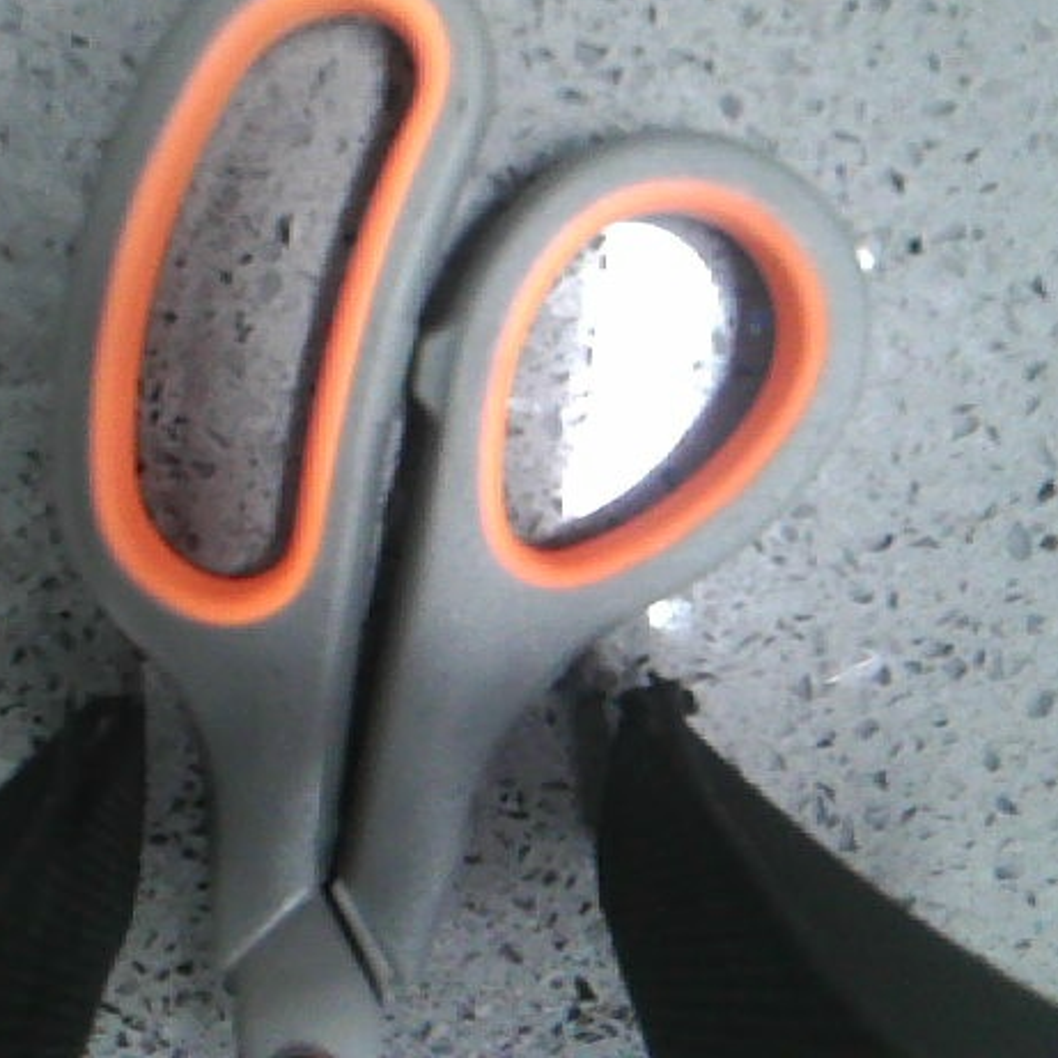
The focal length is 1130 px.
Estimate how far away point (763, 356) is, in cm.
12.3
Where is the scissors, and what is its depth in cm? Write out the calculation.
Position in the image: (343, 804)
Edge pixels: (73, 281), (575, 656)
Size in the image = √((575 − 73)² + (656 − 281)²) = 627 px
True size ≈ 6.5 cm
Depth = focal length × true size ÷ size in the image = 1130 × 6.5 ÷ 627 = 11.7 cm
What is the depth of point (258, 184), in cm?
12.0
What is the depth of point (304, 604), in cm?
11.6
